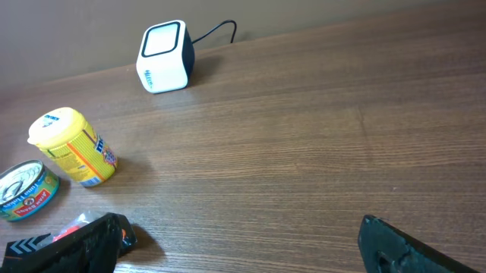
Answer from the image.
Query: need to line the fingers up with the can at 63,135, which way, left or right?
Result: My answer: left.
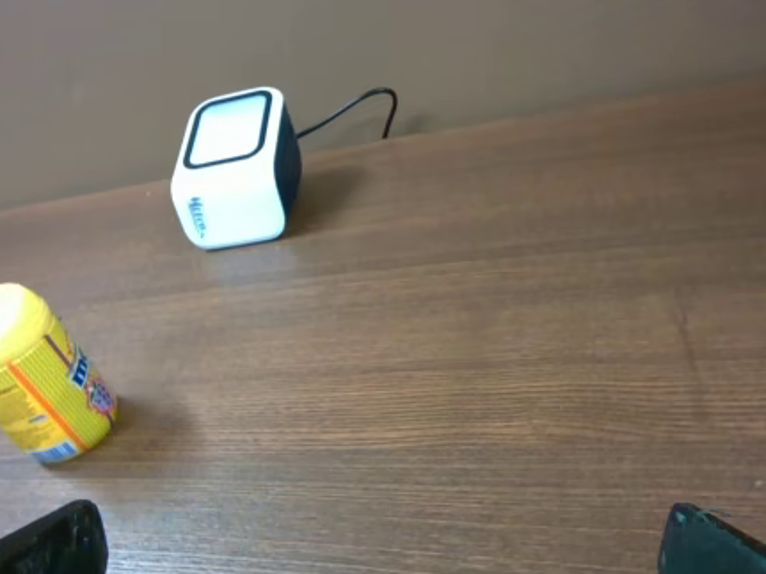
Query: need to line the fingers up with the yellow canister at 4,349, which way, left or right?
Result: My answer: left.
